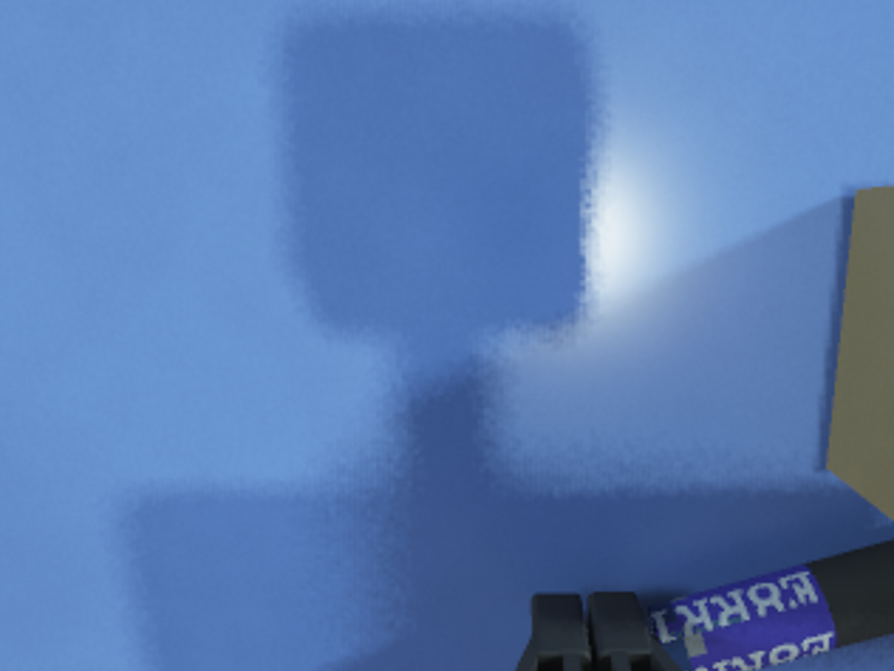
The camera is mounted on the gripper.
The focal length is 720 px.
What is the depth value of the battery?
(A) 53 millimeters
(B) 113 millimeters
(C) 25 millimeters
B
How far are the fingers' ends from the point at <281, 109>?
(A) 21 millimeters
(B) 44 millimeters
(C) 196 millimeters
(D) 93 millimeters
D
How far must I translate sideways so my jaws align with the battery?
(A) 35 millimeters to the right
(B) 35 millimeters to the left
A
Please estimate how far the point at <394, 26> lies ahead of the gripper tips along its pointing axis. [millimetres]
6 millimeters.
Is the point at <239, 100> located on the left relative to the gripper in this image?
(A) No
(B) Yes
B
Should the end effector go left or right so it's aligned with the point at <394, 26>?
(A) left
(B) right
A
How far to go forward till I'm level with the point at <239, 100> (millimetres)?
6 millimeters.
